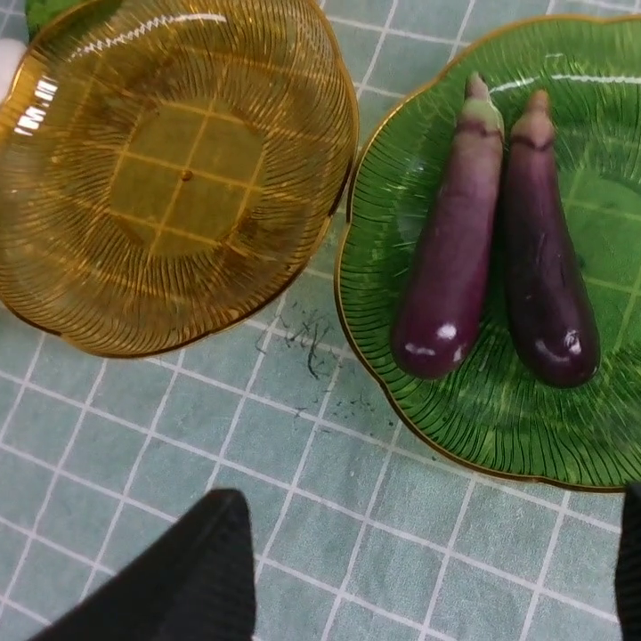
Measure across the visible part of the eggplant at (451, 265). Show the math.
Real size ≈ 15.3 cm
Edges: (422, 378), (493, 105)
Apparent size = √((493 - 422)² + (378 - 105)²) = 282 px
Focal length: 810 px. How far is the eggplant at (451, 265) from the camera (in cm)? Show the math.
Distance = focal length · real size / apparent size = 810 · 15.3 / 282 = 43.9 cm
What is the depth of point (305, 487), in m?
0.444
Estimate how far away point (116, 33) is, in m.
0.514
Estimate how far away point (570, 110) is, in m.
0.444
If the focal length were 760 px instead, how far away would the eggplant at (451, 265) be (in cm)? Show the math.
Distance = focal length · real size / apparent size = 760 · 15.3 / 282 = 41.2 cm
